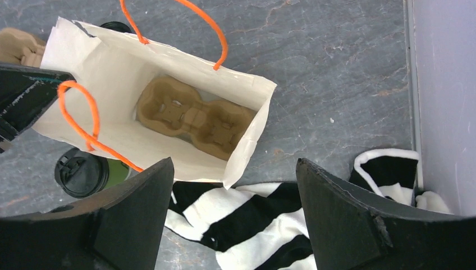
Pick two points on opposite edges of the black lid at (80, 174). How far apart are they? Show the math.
True span ≈ 8.8 cm
Endpoints: (55, 165), (106, 183)
Span in pixels = sqrt((106 - 55)^2 + (183 - 165)^2) = 54 px
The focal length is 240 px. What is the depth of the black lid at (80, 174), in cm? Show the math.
Distance from the camera = focal length * true span / span in pixels = 240 * 8.8 / 54 = 39.1 cm
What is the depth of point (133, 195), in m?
0.091
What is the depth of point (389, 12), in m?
0.487
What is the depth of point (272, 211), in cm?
44.6
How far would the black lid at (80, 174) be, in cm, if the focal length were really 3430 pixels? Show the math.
Distance from the camera = focal length * true span / span in pixels = 3430 * 8.8 / 54 = 559.0 cm
